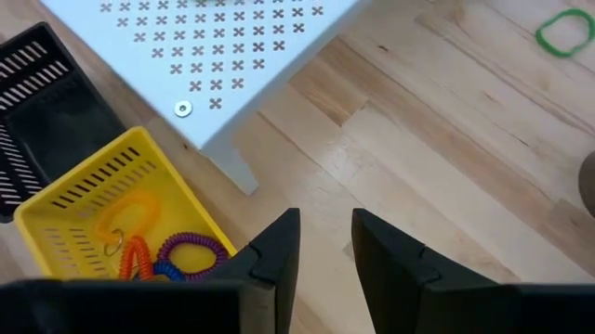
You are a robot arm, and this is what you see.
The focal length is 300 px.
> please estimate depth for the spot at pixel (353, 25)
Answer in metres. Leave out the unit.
0.338
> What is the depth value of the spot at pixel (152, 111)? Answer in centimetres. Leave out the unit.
31.1
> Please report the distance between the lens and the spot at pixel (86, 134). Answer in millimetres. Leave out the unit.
304
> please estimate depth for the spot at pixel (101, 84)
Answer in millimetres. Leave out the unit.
321
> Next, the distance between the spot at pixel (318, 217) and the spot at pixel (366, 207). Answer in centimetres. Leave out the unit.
4.6
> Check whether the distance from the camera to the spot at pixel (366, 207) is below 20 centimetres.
no
